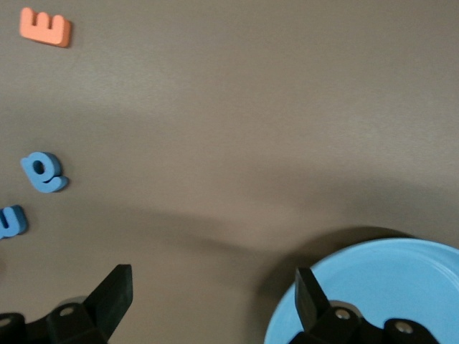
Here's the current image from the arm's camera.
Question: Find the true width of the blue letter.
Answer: Approximately 2.6 centimetres.

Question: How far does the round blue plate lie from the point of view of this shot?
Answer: Approximately 22.7 centimetres.

